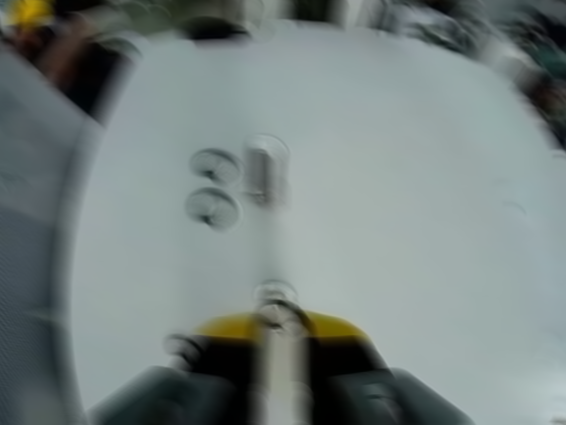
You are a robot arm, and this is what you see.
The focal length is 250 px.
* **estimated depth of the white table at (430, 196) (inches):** 9.5
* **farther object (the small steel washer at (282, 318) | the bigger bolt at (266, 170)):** bigger bolt
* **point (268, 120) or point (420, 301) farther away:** point (268, 120)
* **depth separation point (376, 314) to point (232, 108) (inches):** 3.5
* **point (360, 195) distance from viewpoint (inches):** 9.2
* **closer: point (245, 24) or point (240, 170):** point (240, 170)
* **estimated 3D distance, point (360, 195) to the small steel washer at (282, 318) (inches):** 6.0
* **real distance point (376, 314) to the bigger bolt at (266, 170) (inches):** 5.9
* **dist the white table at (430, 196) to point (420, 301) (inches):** 4.6
